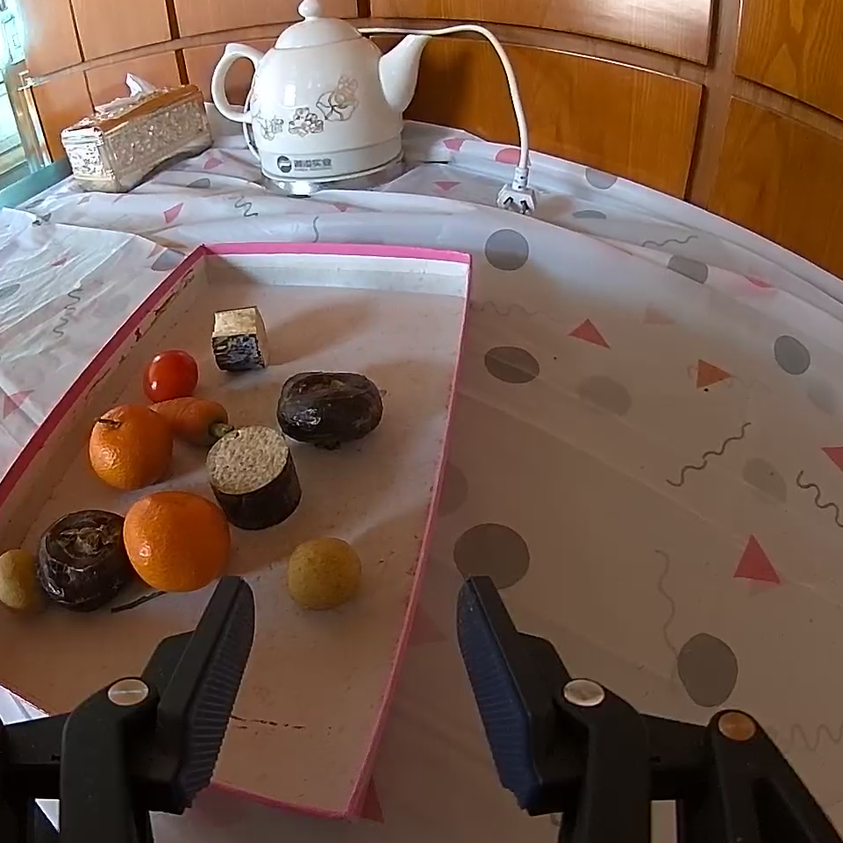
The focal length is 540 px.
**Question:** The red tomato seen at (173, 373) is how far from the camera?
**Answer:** Somewhere near 0.267 m.

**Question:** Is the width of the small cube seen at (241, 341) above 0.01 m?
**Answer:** Yes

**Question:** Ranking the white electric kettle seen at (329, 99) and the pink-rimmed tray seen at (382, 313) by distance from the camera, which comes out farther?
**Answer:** The white electric kettle is more distant.

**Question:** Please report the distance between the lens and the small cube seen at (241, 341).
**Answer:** I'd estimate 0.271 m.

